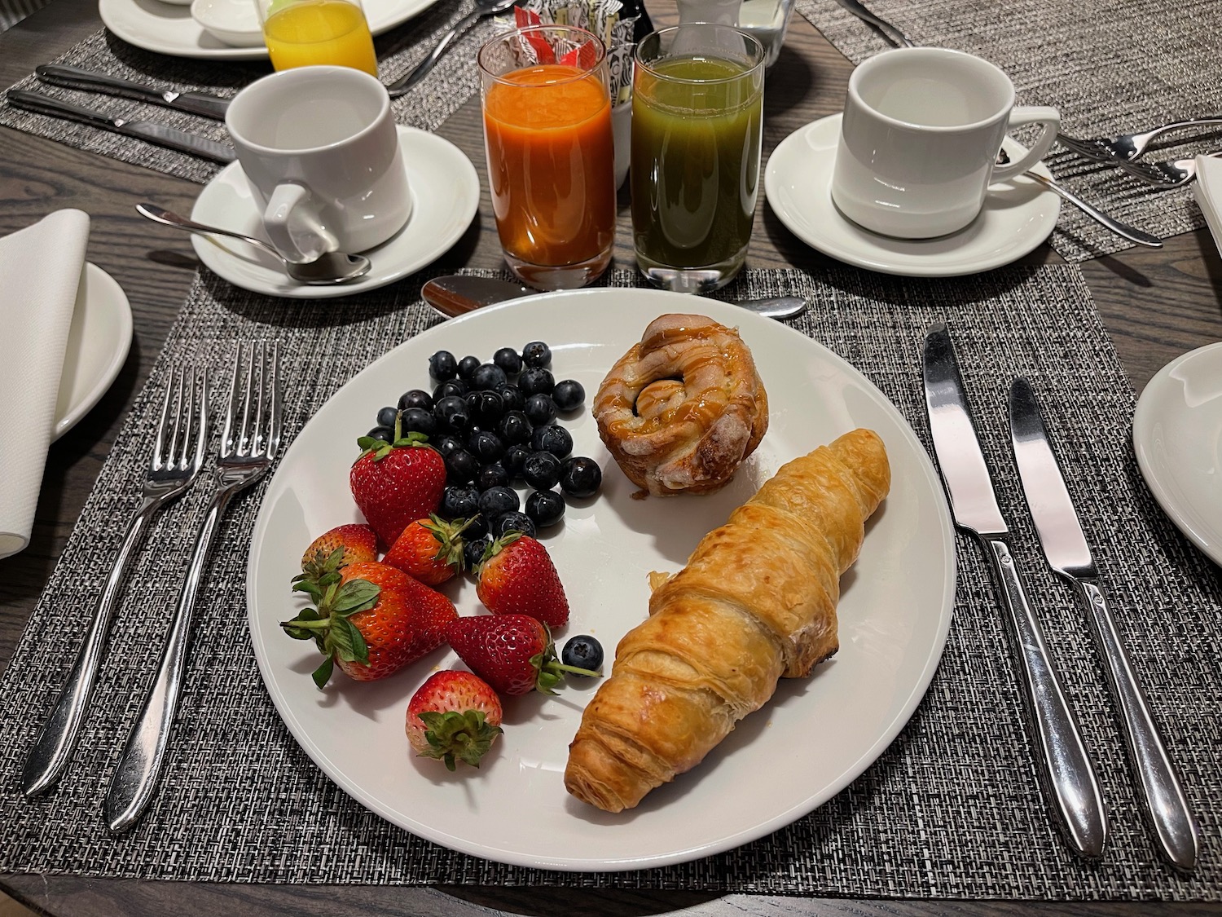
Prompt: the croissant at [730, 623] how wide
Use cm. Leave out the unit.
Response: 6.2

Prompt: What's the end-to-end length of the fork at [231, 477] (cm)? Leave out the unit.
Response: 21.3

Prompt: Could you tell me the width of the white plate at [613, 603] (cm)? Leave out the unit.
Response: 25.6

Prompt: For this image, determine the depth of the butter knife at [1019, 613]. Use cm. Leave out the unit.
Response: 40.1

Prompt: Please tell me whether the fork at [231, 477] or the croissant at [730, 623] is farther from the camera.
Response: fork

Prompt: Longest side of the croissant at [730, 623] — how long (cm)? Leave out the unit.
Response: 16.0

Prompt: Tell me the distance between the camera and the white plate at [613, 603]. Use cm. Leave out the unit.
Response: 41.2

